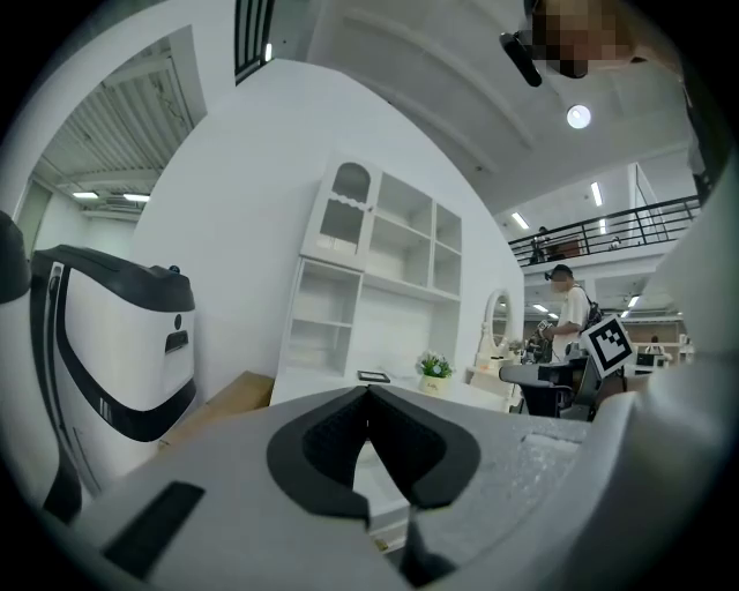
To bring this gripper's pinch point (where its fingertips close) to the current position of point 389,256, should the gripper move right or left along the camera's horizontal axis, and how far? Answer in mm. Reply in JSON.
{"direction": "right", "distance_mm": 136}

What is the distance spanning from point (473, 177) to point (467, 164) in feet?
1.875

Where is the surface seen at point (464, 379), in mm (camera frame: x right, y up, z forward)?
(888, -761, 1403)

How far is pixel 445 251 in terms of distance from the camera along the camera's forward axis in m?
1.107

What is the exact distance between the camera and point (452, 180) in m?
1.587

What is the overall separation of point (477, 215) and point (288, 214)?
196.2 cm

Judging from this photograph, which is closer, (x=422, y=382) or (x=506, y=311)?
(x=422, y=382)

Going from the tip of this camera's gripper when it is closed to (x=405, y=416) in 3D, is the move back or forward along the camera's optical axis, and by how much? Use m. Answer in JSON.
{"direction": "back", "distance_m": 0.038}

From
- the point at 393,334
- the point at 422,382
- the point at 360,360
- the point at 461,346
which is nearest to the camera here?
the point at 422,382

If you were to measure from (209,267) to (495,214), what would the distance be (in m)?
6.007

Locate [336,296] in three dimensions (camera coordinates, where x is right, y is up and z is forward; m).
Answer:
(-0.185, 0.005, 1.001)

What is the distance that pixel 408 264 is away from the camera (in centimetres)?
117.8

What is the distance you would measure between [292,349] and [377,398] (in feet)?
2.985

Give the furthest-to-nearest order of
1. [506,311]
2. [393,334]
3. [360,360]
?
[506,311] → [393,334] → [360,360]

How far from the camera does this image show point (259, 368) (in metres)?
0.794

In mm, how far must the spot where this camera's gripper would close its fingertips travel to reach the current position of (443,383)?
771

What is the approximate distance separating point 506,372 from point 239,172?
1.470m

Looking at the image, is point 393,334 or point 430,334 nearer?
point 393,334

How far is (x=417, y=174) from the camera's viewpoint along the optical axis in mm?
1359

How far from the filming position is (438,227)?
1319mm

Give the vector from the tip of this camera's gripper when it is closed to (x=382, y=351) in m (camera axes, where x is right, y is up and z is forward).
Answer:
(0.084, -0.298, 0.977)

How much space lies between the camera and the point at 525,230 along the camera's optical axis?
4.159 m

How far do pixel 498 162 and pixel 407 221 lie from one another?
4977 mm

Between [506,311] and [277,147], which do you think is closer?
[277,147]

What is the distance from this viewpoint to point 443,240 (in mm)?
1288

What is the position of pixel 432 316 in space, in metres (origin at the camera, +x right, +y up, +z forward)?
(0.487, -0.152, 1.276)

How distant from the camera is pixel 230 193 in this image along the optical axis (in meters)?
0.782
